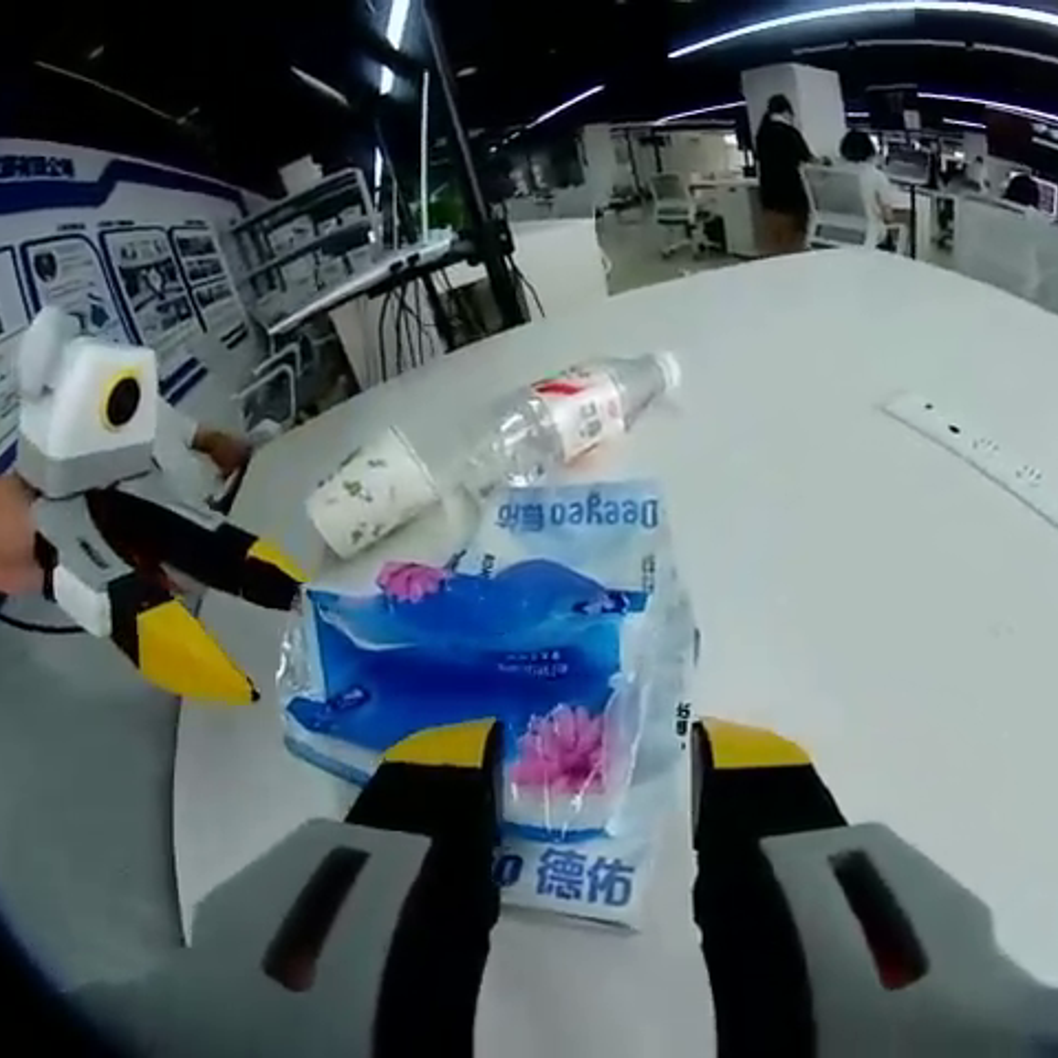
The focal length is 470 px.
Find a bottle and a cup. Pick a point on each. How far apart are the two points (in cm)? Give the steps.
Bottle: at (569, 413), depth ~ 29.3 cm
Cup: at (378, 490), depth ~ 27.2 cm
Offset in the image plane ~ 13.1 cm
Depth offset = 29.3 - 27.2 = 2.1 cm
Total distance = sqrt(offset in the image plane**2 + depth offset**2) = sqrt(13.1**2 + 2.1**2) = 13.3 cm
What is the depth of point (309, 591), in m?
0.168
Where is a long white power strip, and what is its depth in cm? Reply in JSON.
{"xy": [951, 430], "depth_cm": 26.7}
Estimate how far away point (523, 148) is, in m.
3.846
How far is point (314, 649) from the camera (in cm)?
15.9
